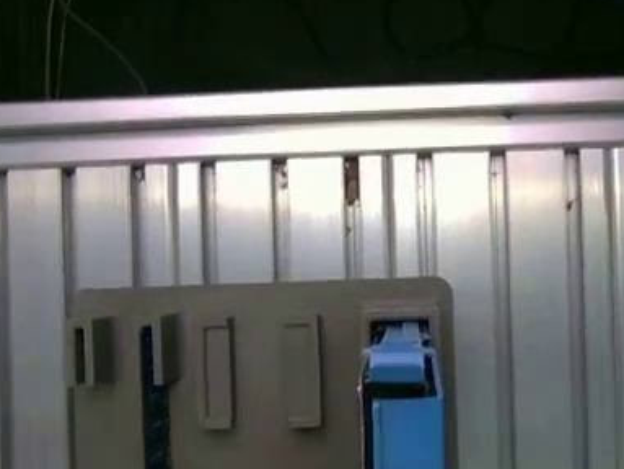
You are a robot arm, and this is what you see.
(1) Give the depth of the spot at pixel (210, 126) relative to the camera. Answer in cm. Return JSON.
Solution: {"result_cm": 36.8}
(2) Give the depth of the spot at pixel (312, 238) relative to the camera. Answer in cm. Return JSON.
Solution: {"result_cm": 35.5}
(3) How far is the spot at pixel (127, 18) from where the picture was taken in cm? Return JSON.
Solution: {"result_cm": 127.2}
